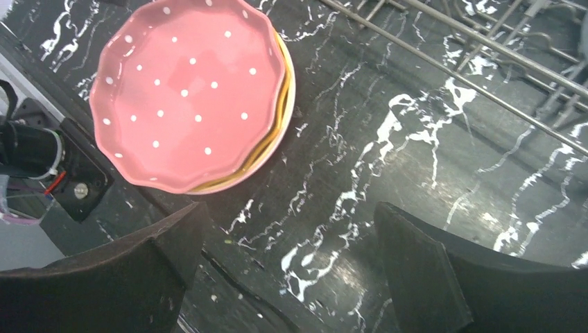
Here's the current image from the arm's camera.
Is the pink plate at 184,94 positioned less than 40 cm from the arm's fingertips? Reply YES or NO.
YES

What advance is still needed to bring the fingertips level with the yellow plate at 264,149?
11.0 cm

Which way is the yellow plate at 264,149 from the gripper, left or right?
Left

